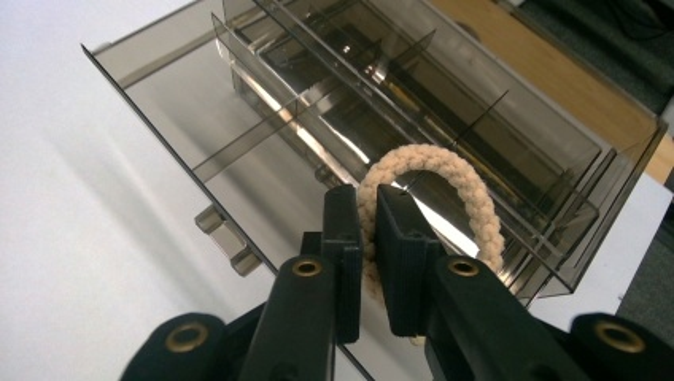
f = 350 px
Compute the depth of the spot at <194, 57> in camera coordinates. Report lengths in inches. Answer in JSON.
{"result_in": 11.0}
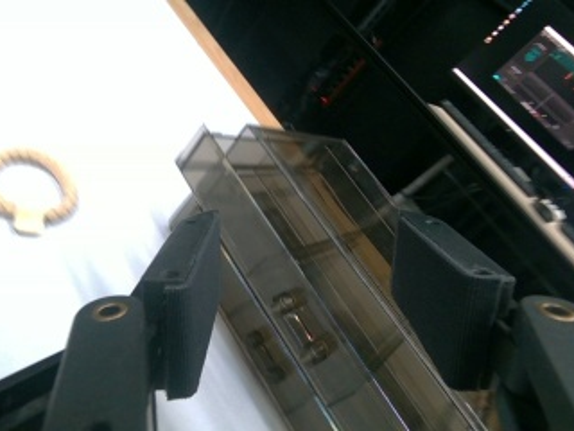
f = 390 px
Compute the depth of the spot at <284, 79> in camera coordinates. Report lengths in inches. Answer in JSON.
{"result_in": 74.2}
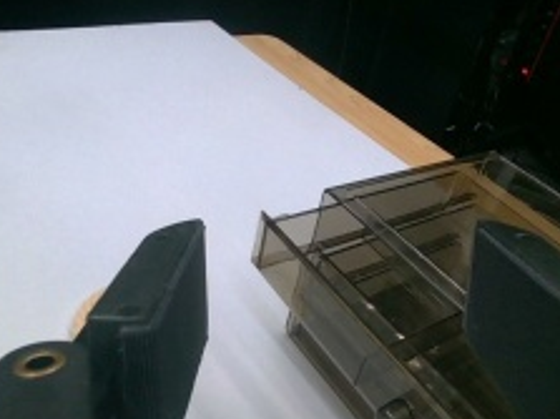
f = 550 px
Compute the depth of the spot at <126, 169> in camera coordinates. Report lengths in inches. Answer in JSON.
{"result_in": 16.8}
